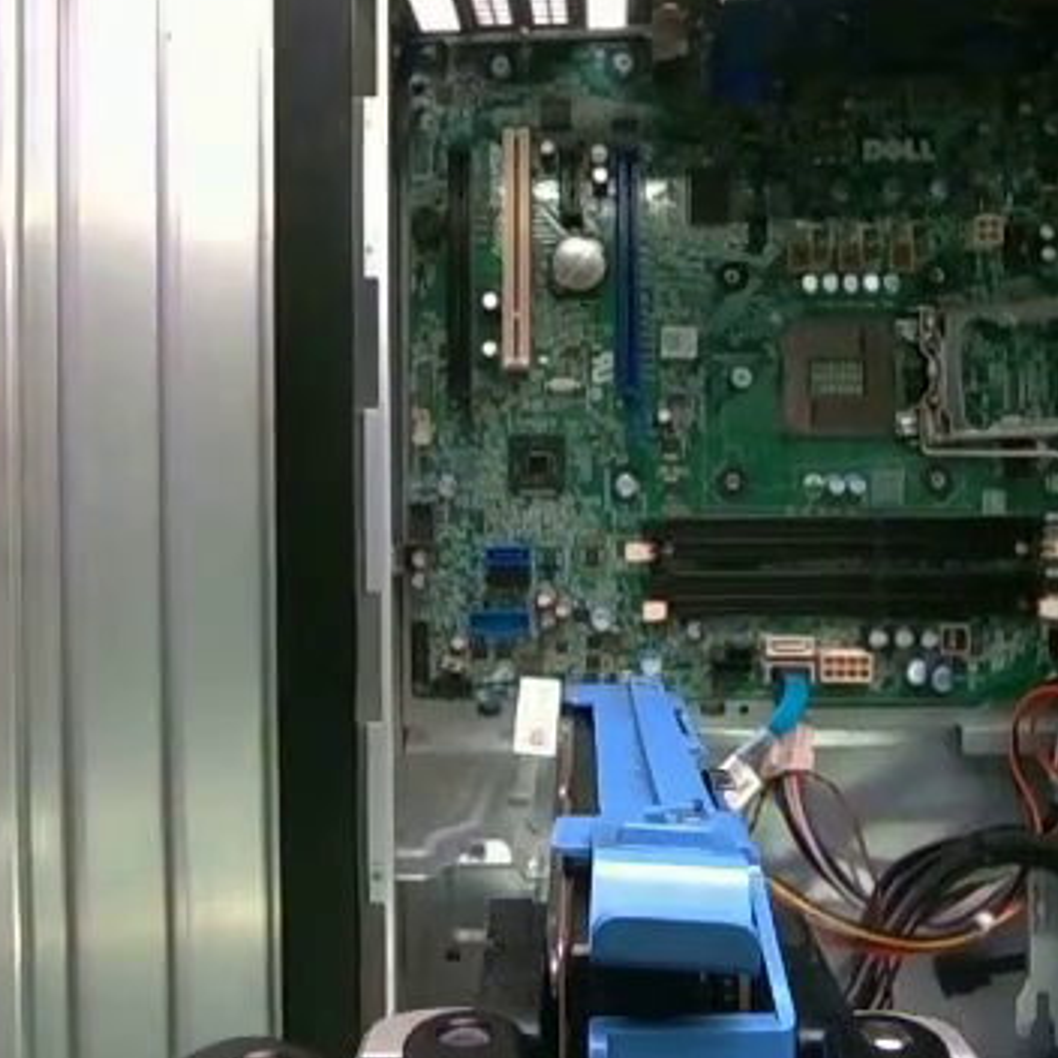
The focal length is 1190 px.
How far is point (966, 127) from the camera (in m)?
0.432
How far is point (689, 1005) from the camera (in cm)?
12.5
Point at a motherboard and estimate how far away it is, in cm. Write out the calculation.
Position in the image: (764, 377)
Edges: (757, 106), (757, 695)
Apparent size = 695 - 106 = 589 px
Physical size ≈ 21.5 cm
Distance = focal length * physical size / apparent size = 1190 * 21.5 / 589 = 43.4 cm
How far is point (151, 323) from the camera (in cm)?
45.9
